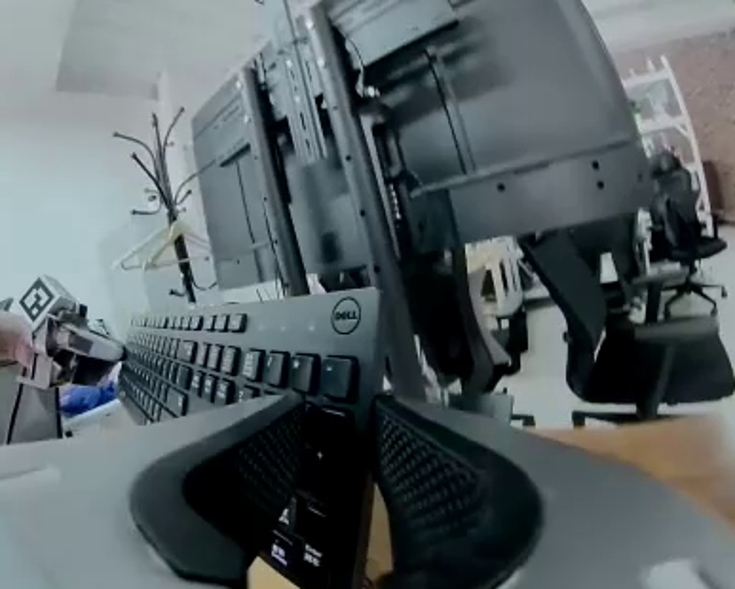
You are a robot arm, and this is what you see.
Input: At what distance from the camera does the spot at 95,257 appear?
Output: About 1413mm.
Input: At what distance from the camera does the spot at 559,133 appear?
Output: About 360mm.
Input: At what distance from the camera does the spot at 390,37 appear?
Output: About 368mm.
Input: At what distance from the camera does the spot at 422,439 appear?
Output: About 77mm.
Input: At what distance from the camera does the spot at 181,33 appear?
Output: About 1352mm.
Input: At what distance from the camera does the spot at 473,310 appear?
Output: About 971mm.
